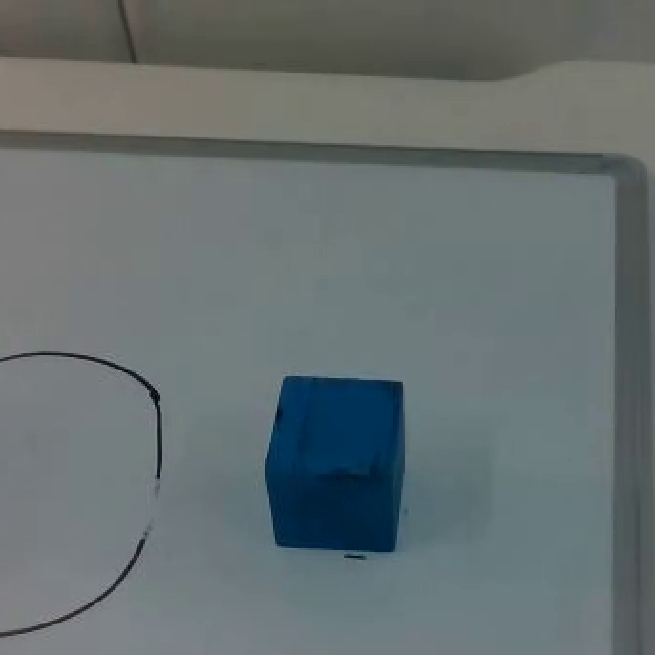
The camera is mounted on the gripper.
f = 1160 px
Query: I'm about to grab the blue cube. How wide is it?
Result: 54 mm
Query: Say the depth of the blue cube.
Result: 442 mm
